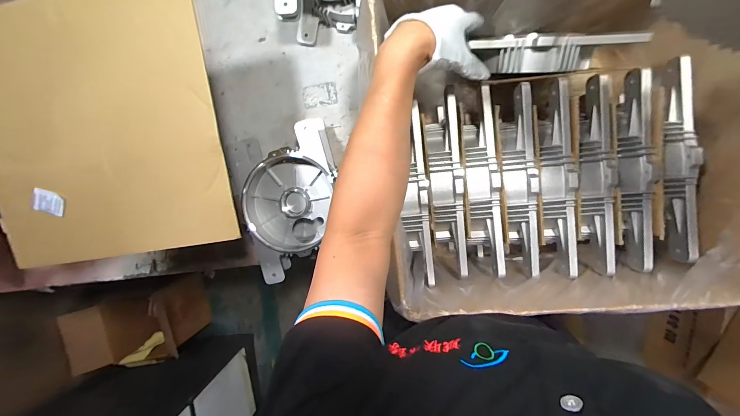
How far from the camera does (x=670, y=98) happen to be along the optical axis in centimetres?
42.8

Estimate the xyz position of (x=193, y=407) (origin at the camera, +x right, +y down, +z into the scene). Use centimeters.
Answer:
(-55.8, 63.2, 99.9)

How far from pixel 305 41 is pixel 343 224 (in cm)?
48.3

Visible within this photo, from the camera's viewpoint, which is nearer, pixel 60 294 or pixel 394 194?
pixel 394 194

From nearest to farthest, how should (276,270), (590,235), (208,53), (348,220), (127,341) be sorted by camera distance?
(348,220) < (590,235) < (276,270) < (208,53) < (127,341)

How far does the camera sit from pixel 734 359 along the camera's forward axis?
93.3 centimetres

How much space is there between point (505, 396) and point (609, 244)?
327 mm

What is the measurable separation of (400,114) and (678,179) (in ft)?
1.28

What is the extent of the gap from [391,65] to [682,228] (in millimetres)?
440

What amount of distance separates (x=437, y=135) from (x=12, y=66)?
0.61 meters

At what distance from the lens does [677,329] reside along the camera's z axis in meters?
1.13

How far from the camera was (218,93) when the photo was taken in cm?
66.8

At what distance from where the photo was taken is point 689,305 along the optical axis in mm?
350

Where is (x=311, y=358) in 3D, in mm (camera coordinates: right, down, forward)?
(-43, 112, 235)

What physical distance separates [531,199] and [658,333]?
126.6 centimetres

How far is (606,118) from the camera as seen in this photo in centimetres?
41.3

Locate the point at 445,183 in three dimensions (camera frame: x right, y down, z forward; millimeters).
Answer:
(106, -35, 443)

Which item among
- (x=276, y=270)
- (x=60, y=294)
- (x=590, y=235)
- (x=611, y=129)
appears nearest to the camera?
(x=611, y=129)

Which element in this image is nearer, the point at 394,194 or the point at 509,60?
the point at 394,194

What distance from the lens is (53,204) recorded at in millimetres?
460

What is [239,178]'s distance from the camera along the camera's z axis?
1.976 ft

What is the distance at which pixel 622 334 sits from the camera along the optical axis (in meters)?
1.42

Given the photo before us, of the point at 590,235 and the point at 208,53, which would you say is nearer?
the point at 590,235
